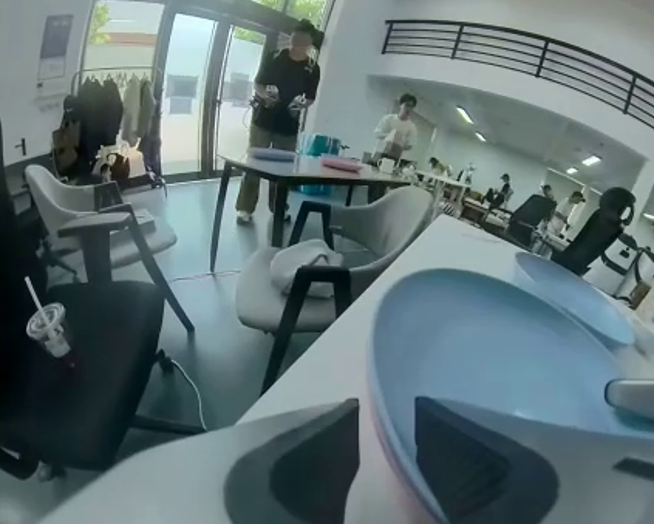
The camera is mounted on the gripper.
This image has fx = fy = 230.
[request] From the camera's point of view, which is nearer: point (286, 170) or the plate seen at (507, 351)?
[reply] The plate seen at (507, 351)
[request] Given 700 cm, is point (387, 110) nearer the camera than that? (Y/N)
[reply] Y
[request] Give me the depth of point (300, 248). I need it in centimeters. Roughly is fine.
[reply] 71 cm
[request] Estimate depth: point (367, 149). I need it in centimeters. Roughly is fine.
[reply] 520 cm
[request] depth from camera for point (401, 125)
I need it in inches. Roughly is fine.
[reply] 100 in
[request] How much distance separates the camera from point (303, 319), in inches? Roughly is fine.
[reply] 24 in
